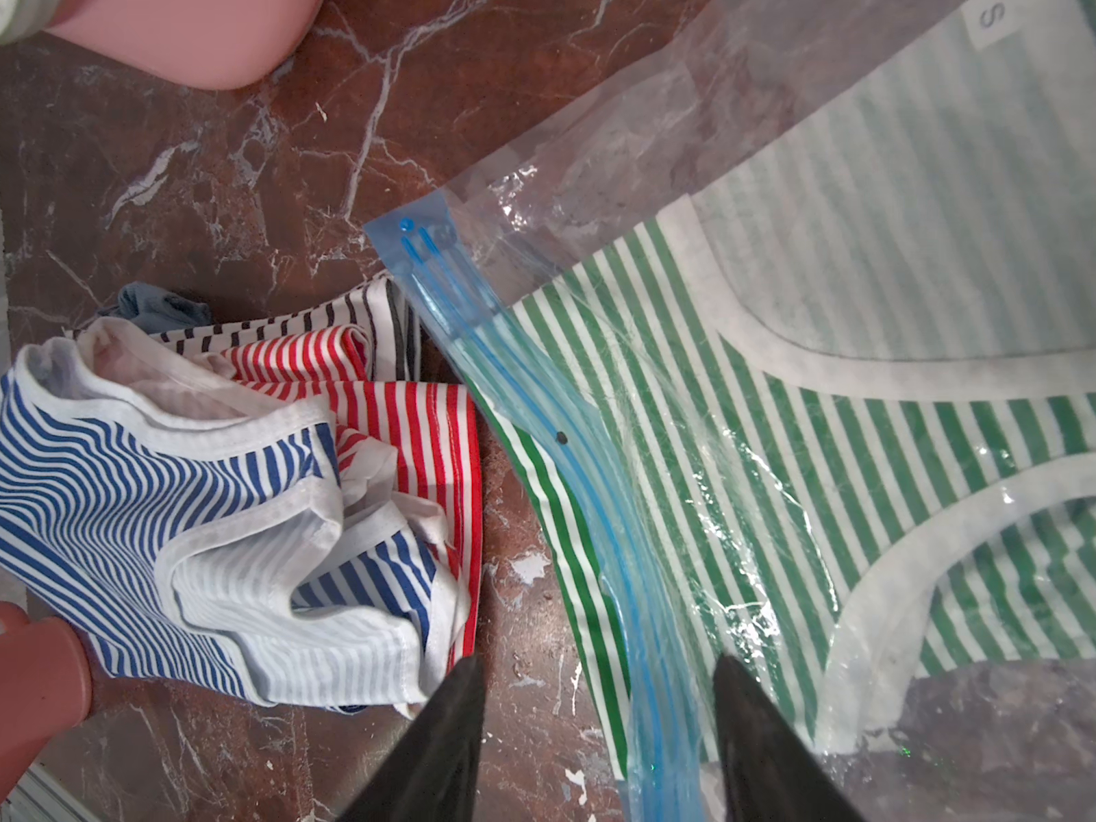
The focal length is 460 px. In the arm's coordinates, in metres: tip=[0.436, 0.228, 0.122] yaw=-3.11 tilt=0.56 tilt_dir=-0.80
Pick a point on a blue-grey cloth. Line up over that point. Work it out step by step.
Blue-grey cloth: pixel (150, 306)
Where the gripper would land: (694, 529)
Offset right in the picture ≈ -0.346 m
Offset up in the picture ≈ 0.100 m
Picture right, in the arm's axes = (cos(yaw), sin(yaw)) = (cos(-3.11), sin(-3.11)) = (-1.000, -0.032)
Picture up, in the arm's axes = (-sin(yaw), cos(yaw)) = (0.032, -1.000)
Move = offset right × picture right + offset up × picture up = -0.346 × (-1.000, -0.032) + 0.100 × (0.032, -1.000) = (0.349, -0.089) m
Goal = tip + move = (0.436, 0.228) + (0.349, -0.089) = (0.785, 0.139) m
Length of the move = √(0.349² + (-0.089)²) = 0.360 m
Lined up to begin with (within 0.02 m)? 0.360 ≥ 0.02, so no
